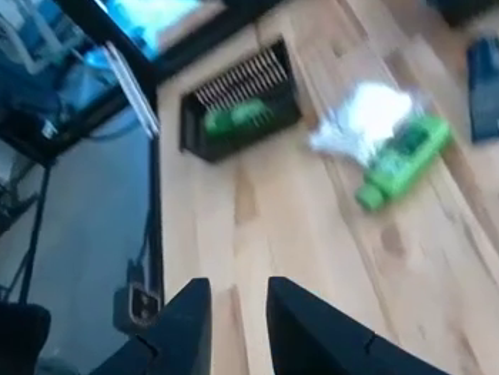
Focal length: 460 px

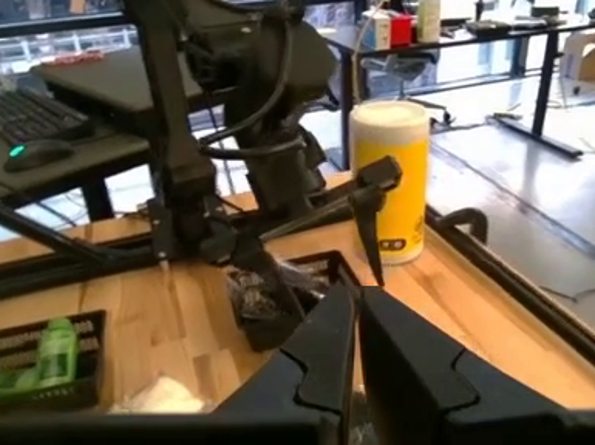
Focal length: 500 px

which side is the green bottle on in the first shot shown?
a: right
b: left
a

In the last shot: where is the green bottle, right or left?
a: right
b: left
b

